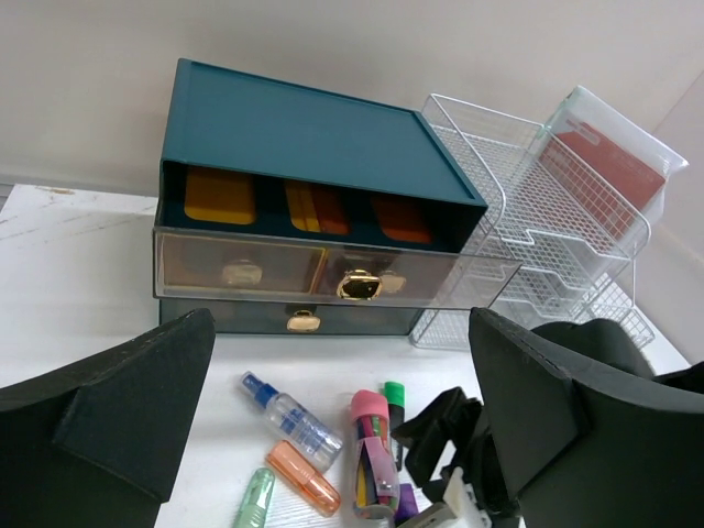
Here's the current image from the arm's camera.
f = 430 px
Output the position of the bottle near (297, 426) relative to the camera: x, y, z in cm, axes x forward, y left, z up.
43.8, 5.9, -15.9
